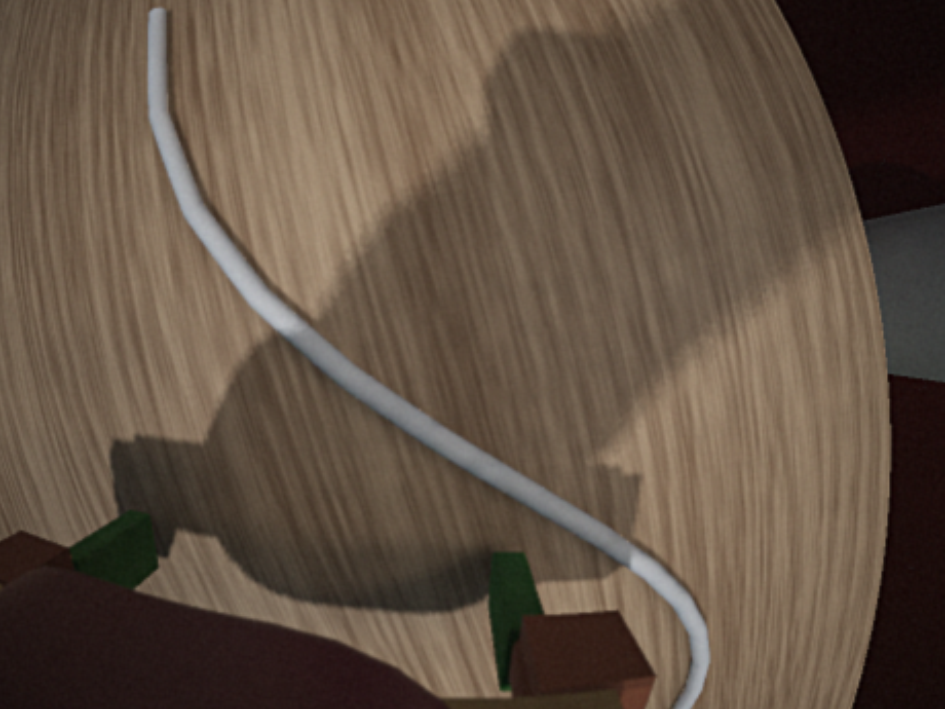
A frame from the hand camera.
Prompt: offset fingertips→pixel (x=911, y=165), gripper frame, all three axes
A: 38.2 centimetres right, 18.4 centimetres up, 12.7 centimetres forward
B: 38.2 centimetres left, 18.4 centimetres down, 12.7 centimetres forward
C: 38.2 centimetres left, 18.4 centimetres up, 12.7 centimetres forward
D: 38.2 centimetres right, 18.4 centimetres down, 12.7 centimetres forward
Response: A

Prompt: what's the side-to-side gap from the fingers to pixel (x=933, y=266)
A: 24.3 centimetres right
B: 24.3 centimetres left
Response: A

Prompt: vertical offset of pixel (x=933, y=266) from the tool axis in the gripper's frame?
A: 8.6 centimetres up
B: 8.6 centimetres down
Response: A

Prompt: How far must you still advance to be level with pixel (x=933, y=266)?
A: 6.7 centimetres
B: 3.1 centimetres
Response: B

